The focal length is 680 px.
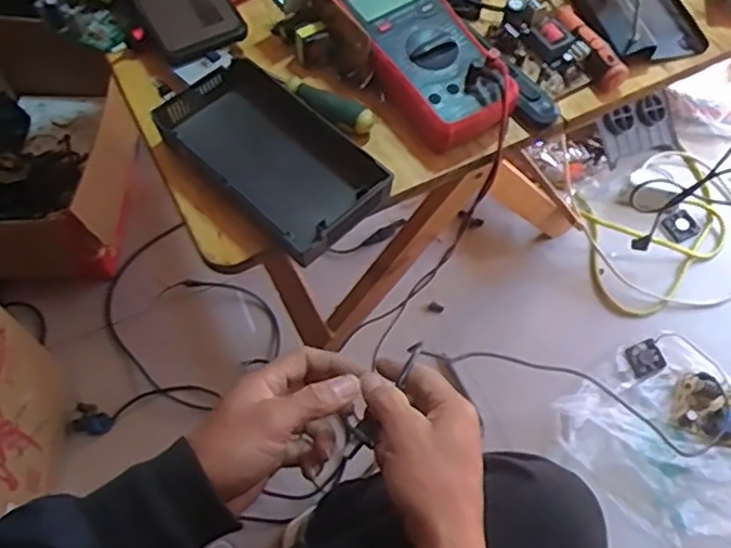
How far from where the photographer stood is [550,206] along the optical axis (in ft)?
3.379

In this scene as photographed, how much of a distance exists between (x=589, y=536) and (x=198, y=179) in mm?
404

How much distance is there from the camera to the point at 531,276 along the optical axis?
1.127 meters

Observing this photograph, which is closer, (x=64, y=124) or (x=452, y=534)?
(x=452, y=534)

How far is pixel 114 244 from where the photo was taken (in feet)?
3.598

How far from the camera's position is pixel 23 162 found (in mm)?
1095

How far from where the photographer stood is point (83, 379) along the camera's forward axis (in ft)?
3.382

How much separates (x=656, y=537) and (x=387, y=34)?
768mm

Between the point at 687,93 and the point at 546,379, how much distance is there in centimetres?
65.1

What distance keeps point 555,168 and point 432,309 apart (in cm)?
32.6

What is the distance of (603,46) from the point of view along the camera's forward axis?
23.56 inches

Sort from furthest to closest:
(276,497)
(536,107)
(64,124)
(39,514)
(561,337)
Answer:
(64,124), (561,337), (276,497), (536,107), (39,514)

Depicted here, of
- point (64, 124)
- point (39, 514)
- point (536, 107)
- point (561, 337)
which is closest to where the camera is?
point (39, 514)

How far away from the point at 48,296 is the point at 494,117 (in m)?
0.813

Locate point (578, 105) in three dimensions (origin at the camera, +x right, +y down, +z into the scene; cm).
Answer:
(19.1, -15.1, 60.1)

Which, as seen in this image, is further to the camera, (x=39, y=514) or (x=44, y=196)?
(x=44, y=196)

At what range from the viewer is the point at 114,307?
3.518 feet

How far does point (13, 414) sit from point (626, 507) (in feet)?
2.660

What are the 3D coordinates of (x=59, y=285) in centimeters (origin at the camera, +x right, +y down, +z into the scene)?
(-47.0, 1.7, 107.2)

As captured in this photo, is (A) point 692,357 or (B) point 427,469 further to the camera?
(A) point 692,357

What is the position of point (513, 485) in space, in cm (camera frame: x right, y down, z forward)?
(11.0, 15.6, 49.8)

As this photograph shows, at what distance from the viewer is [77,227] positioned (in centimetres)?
97.3

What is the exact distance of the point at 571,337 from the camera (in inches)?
42.27
